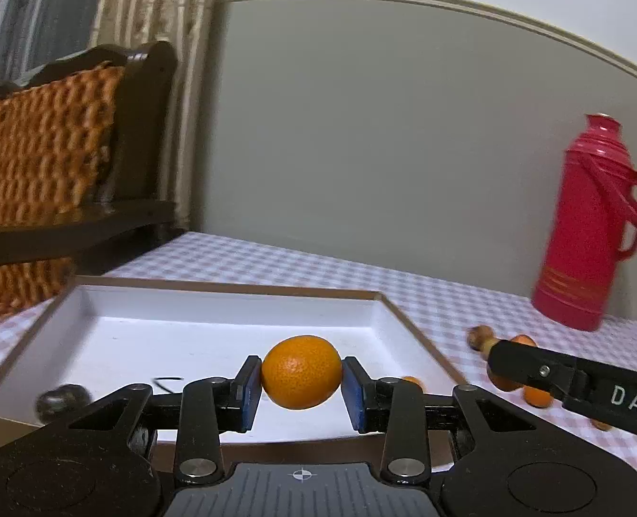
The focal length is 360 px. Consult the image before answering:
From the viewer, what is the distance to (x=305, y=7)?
58.7 centimetres

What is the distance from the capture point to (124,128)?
21.24 inches

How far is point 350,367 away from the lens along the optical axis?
13.3cm

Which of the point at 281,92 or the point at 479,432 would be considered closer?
the point at 479,432

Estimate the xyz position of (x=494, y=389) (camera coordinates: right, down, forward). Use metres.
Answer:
(0.173, 0.124, 0.299)

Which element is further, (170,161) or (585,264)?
(170,161)

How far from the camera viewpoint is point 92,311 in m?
0.305

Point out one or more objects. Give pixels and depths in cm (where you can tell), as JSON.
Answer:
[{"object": "mandarin", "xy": [301, 372], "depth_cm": 13.2}, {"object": "small orange", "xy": [413, 380]}, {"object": "dark round fruit", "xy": [63, 398], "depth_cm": 16.0}]

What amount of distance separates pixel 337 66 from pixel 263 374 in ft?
2.062

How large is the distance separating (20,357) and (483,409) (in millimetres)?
268

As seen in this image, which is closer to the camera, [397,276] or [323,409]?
[323,409]

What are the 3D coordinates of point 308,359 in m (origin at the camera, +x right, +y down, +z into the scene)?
(-0.004, 0.039, 0.136)

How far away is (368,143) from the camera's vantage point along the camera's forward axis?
0.631 m

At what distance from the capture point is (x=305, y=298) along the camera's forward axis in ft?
1.185

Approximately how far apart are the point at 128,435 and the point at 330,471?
0.045 meters

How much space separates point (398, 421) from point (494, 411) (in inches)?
1.12

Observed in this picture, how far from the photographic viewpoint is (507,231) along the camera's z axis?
1.989ft

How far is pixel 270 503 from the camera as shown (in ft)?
0.162
